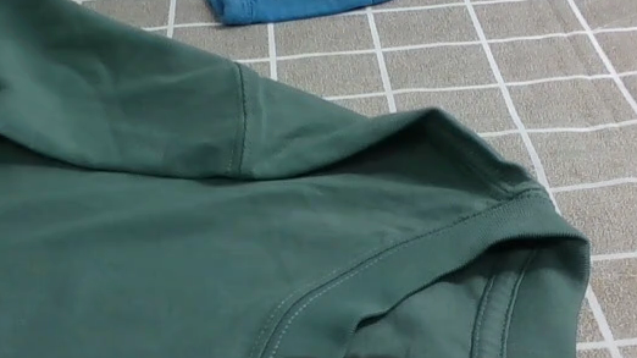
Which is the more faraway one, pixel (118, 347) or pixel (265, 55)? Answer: Pixel (265, 55)
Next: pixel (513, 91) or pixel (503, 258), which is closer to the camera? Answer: Pixel (503, 258)
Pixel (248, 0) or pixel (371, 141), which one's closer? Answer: Pixel (371, 141)
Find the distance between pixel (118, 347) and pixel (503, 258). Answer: 13.0 cm
